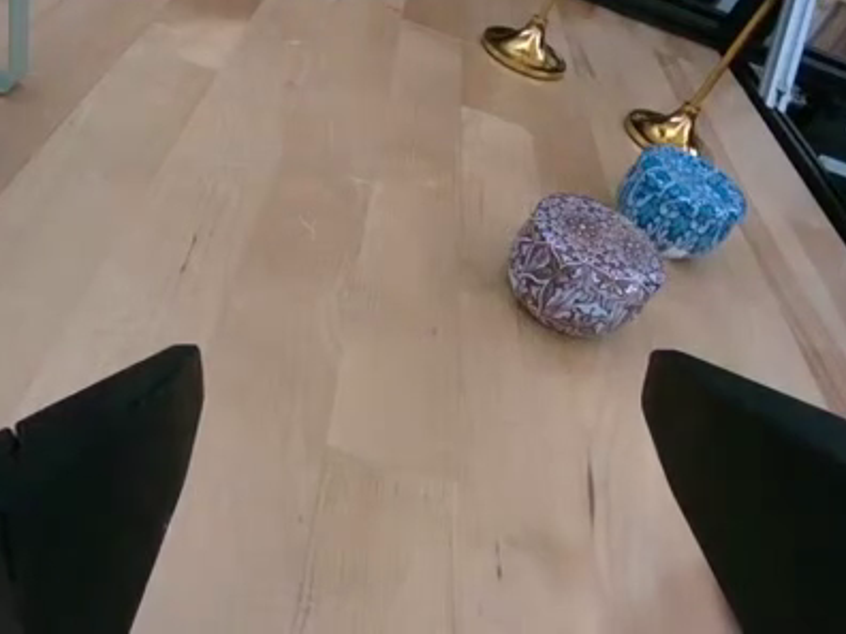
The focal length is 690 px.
What side-to-side motion aligns the claw with the round blue patterned candle @ (680,199) (centimetres)? Right 16.1 centimeters.
Measured only along the gripper's pointing direction, how far away from the fingertips is the round blue patterned candle @ (680,199) (centimetres)? 25.9 centimeters.
